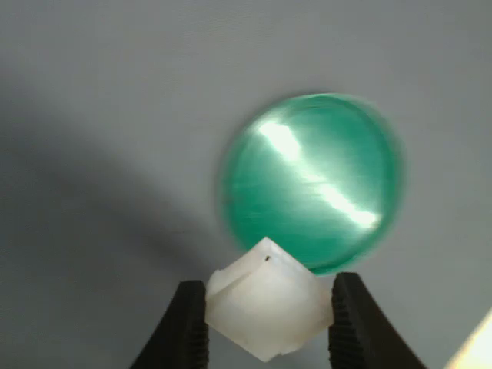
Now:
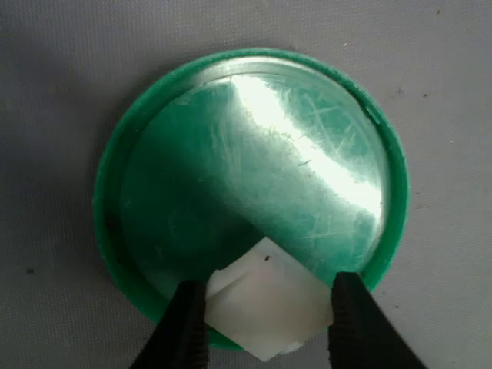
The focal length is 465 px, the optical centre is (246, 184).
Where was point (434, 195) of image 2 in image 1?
[407, 175]
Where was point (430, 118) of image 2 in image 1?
[400, 128]
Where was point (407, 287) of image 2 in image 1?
[396, 235]
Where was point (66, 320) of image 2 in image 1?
[190, 265]
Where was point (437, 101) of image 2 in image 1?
[403, 118]
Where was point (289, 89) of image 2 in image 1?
[321, 114]
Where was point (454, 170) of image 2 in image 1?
[418, 159]
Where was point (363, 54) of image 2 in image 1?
[360, 93]
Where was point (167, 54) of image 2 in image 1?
[252, 98]
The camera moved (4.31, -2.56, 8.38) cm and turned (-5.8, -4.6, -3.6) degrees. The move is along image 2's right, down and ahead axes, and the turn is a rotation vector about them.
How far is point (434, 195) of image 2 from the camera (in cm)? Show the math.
Same point in image 1: (407, 175)
Lens distortion: small
With the camera's turn undone = (407, 175) rotated by (5.8, 4.6, 3.6) degrees = (453, 138)
Disparity in y = 138 − 195 = -57 px
Pixels from centre = 138 − 184 = -46 px
Depth = (focal length × move down − pixels from centre × move ahead) / disparity = (465 × (-2.56) − (-46) × 8.38) / (-57) = (-1190.4 − (-385.48)) / (-57) = -804.92 / (-57) = 14.1 cm
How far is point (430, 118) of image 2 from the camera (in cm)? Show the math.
Same point in image 1: (400, 128)
Lens distortion: small
With the camera's turn undone = (400, 128) rotated by (5.8, 4.6, 3.6) degrees = (451, 89)
Disparity in y = 89 − 118 = -29 px
Pixels from centre = 89 − 184 = -95 px
Depth = (focal length × move down − pixels from centre × move ahead) / disparity = (465 × (-2.56) − (-95) × 8.38) / (-29) = (-1190.4 − (-796.1)) / (-29) = -394.3 / (-29) = 13.6 cm
